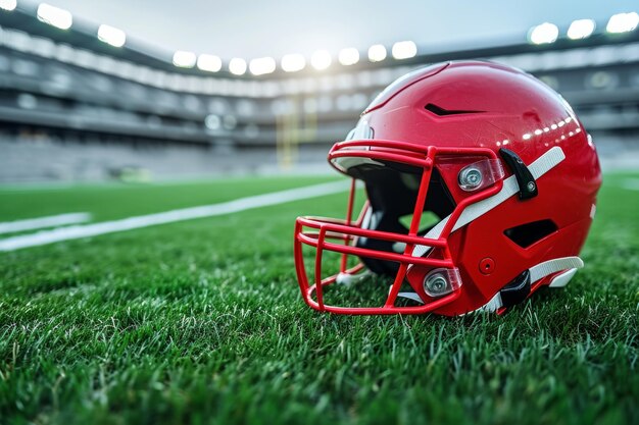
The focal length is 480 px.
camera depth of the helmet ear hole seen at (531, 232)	0.533 metres
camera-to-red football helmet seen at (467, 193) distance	0.459 metres
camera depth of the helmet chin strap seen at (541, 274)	0.498 metres
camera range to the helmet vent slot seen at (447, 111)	0.480 metres
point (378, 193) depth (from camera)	0.647 metres
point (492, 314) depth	0.480 metres
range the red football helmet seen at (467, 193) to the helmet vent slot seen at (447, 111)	0.087 metres
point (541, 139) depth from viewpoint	0.479 metres
